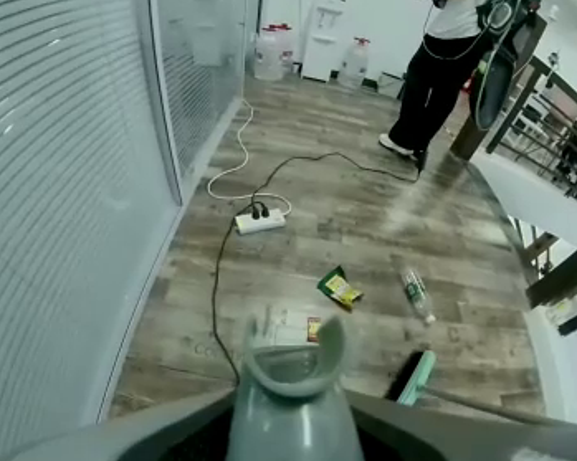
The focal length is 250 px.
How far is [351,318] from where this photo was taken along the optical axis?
88.3 centimetres

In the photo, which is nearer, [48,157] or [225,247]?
[48,157]

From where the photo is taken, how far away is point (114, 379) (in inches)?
22.88

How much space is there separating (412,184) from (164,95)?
147.0 cm

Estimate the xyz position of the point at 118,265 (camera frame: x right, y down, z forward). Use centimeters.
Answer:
(-51.8, 9.4, 65.8)

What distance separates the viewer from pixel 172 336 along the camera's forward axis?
0.73 meters

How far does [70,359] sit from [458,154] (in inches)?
111.66

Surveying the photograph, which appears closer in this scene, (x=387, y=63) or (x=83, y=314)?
(x=83, y=314)

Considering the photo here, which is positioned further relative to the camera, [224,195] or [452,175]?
[452,175]

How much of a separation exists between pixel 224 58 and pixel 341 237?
1.25m

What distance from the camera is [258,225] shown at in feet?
3.53

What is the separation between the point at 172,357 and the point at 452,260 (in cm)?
134.4

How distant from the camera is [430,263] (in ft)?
3.72

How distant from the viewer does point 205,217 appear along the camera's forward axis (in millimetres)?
1104

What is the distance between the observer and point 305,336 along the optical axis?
0.81 meters

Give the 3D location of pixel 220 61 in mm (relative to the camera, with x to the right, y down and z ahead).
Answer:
(-374, -1002, 1326)

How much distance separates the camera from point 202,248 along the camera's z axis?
3.231ft
